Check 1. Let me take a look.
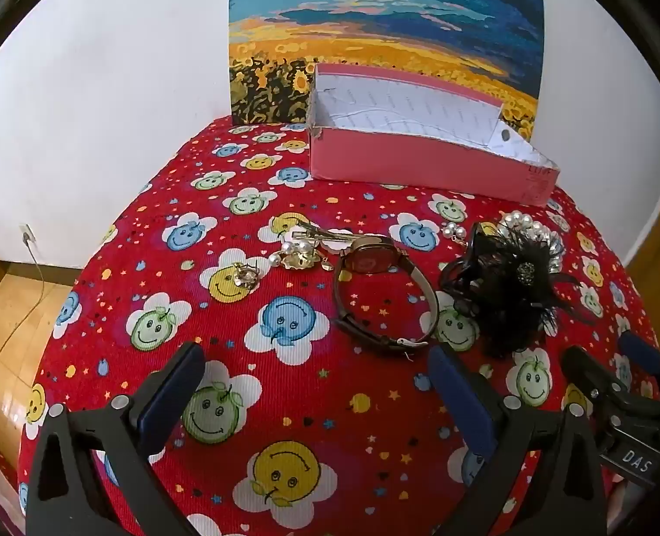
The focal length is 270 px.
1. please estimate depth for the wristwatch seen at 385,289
Approximately 149mm.
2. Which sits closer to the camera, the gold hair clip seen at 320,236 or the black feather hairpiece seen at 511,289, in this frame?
Going with the black feather hairpiece.
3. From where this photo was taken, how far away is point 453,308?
Roughly 141mm.
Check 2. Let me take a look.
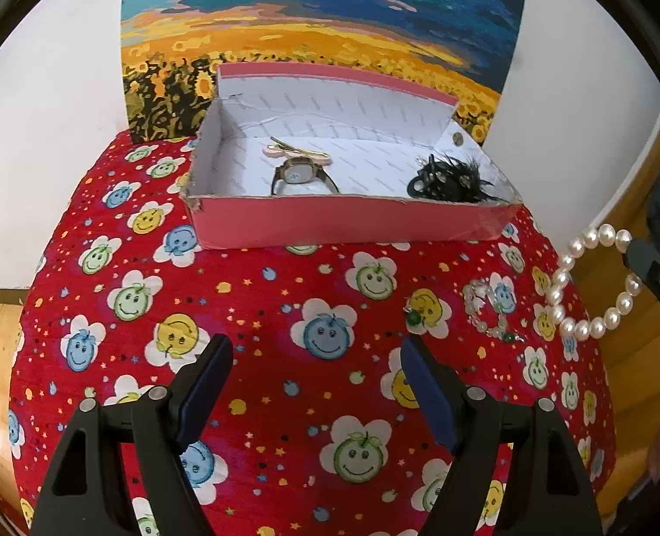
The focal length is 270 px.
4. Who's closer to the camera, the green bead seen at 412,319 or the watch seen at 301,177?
The green bead, by the look of it.
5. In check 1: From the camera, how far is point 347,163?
That's 210mm.
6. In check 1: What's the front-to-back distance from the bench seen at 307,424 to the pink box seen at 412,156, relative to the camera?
The gap is 104mm.
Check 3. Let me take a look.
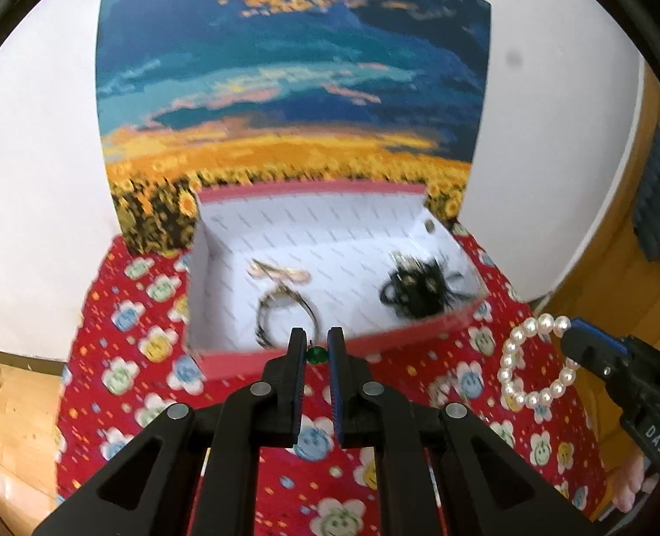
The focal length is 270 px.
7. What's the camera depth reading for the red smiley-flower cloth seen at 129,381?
The camera is 177mm from the red smiley-flower cloth seen at 129,381.
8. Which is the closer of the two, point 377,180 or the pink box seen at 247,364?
The pink box seen at 247,364.
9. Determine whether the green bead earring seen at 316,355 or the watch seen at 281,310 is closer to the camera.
The green bead earring, by the look of it.
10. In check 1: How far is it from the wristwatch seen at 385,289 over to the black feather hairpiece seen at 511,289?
Just about 70mm.
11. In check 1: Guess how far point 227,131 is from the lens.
It's 317mm away.
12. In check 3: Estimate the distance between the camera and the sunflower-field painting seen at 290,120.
I'd say 258mm.
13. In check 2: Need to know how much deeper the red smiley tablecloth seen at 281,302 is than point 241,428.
The gap is 46mm.
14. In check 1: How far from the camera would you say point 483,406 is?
About 63mm from the camera.
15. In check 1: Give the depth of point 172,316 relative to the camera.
Estimated at 126mm.
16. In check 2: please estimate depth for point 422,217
Around 181mm.
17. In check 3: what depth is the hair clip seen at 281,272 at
The depth is 287mm.
